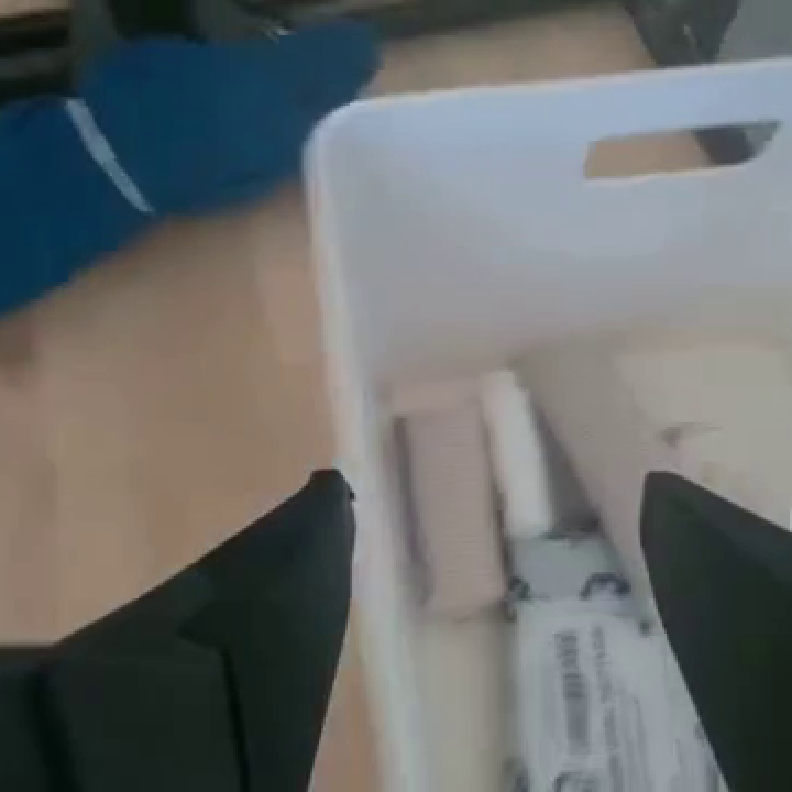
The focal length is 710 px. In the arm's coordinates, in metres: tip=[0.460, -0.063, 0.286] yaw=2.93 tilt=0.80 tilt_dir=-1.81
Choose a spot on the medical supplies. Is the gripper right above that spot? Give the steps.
Medical supplies: pixel (474, 518)
Going straight down, the gripper lands at: (418, 664)
Gap right in the image ≈ 0.028 m
Gap up in the image ≈ 0.069 m
Image right, in the arm's axes = (cos(yaw), sin(yaw)) = (cos(2.93), sin(2.93)) = (-0.978, 0.210)
Image up, in the arm's axes = (-sin(yaw), cos(yaw)) = (-0.210, -0.978)
Move = gap right × image right + gap up × image up = 0.028 × (-0.978, 0.210) + 0.069 × (-0.210, -0.978) = (-0.042, -0.062) m
Goal = tip + move = (0.460, -0.063) + (-0.042, -0.062) = (0.418, -0.125) m
Distance to move = √((-0.042)² + (-0.062)²) = 0.075 m
Lined up (within 0.02 m)? 0.075 ≥ 0.02, so no
